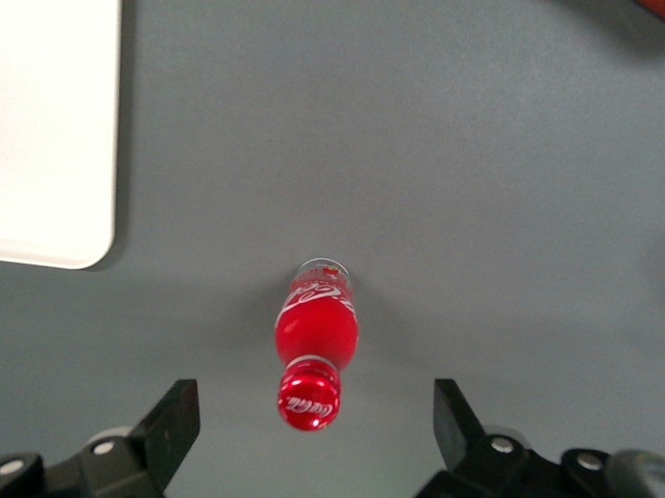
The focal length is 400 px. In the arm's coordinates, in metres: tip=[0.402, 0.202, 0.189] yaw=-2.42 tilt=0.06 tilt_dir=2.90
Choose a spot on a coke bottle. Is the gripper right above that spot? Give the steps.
Coke bottle: pixel (315, 351)
Going straight down, the gripper lands at: (316, 323)
Gap right in the image ~ -0.001 m
Gap up in the image ~ -0.010 m
Image right, in the arm's axes = (cos(yaw), sin(yaw)) = (cos(-2.42), sin(-2.42)) = (-0.751, -0.661)
Image up, in the arm's axes = (-sin(yaw), cos(yaw)) = (0.661, -0.751)
Move = gap right * image right + gap up * image up = -0.001 * (-0.751, -0.661) + (-0.010) * (0.661, -0.751) = (-0.006, 0.008) m
Target = tip + move = (0.402, 0.202) + (-0.006, 0.008) = (0.396, 0.210) m
Length of the move = sqrt((-0.006)**2 + 0.008**2) = 0.010 m
Lined up (within 0.02 m)? 0.010 < 0.02, so yes
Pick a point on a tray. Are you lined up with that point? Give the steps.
Tray: pixel (52, 135)
Going straight down, the gripper lands at: (316, 323)
Gap right in the image ~ -0.215 m
Gap up in the image ~ 0.120 m
Image right, in the arm's axes = (cos(yaw), sin(yaw)) = (cos(-2.42), sin(-2.42)) = (-0.751, -0.661)
Image up, in the arm's axes = (-sin(yaw), cos(yaw)) = (0.661, -0.751)
Move = gap right * image right + gap up * image up = -0.215 * (-0.751, -0.661) + 0.120 * (0.661, -0.751) = (0.241, 0.052) m
Target = tip + move = (0.402, 0.202) + (0.241, 0.052) = (0.643, 0.254) m
Length of the move = sqrt(0.241**2 + 0.052**2) = 0.247 m
Lined up (within 0.02 m)? 0.247 >= 0.02, so no
